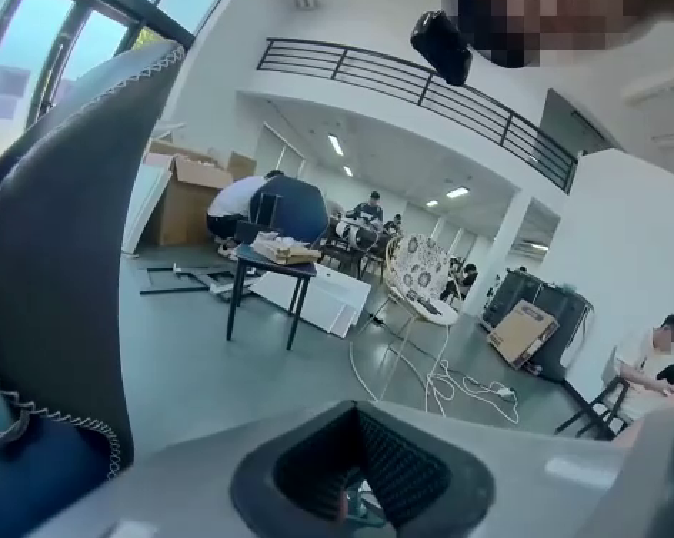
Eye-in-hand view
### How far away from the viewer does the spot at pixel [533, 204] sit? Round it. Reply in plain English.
The distance between the lens and the spot at pixel [533, 204] is 291 centimeters.

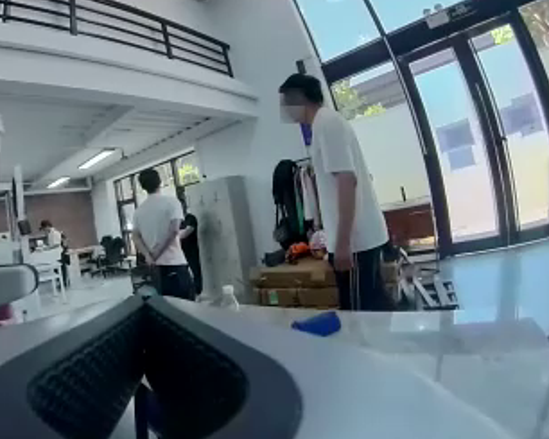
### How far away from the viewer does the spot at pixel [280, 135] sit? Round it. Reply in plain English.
The distance between the lens and the spot at pixel [280, 135] is 374 centimeters.

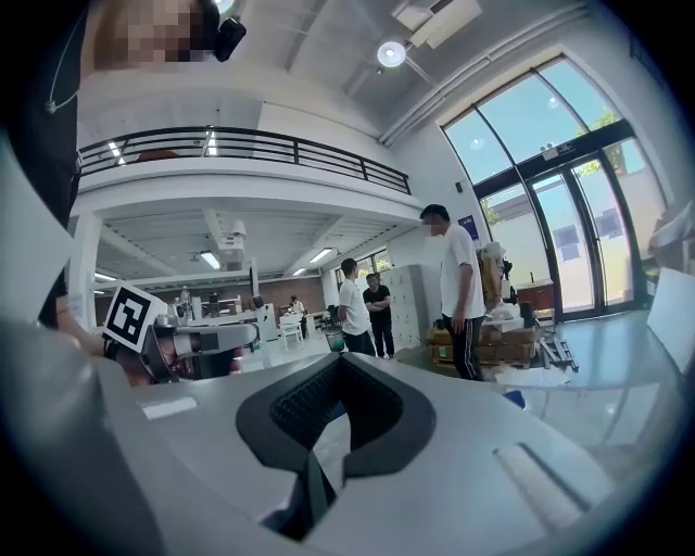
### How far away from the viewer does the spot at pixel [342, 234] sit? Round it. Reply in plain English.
The distance between the lens and the spot at pixel [342, 234] is 373 centimeters.

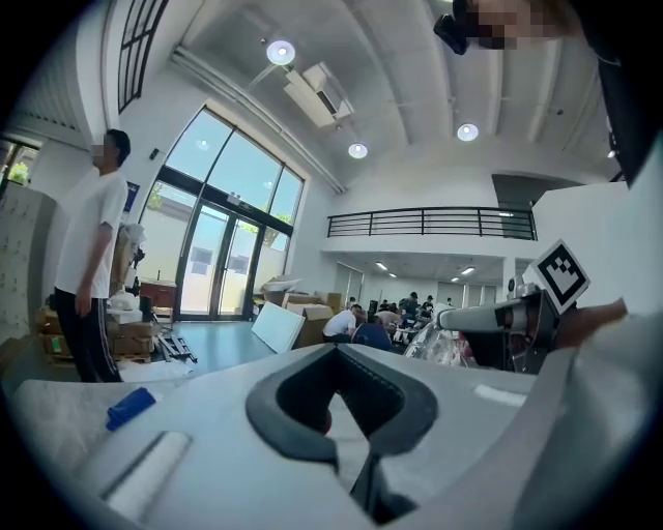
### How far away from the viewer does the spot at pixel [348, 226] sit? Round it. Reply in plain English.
The distance between the lens and the spot at pixel [348, 226] is 493 centimeters.

